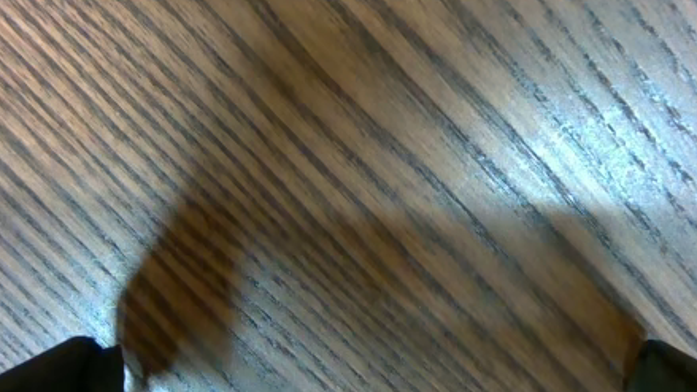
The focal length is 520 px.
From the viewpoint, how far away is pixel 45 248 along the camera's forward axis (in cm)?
9.8

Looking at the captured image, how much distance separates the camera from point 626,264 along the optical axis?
3.58 inches

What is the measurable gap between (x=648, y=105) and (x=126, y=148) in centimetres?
9.0

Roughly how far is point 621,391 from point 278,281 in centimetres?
6.8

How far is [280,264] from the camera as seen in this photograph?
9.5cm

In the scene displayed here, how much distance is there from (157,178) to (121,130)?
10 mm

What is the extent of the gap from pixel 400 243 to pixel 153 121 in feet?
0.159

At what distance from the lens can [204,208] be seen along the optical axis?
9.3 centimetres

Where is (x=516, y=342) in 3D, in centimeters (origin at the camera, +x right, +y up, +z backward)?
(3.1, -2.7, -9.6)

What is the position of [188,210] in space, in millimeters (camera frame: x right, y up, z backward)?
(-29, -3, -93)

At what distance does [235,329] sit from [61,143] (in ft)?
0.152

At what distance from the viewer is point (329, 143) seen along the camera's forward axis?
0.089 m

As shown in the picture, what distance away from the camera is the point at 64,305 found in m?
0.100

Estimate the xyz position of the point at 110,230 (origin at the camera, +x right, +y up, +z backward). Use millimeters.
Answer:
(-44, -6, -96)

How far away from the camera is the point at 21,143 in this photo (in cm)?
9.3

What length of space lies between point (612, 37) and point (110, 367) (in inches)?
4.26

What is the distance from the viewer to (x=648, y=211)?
0.290ft

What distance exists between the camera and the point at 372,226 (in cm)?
9.2
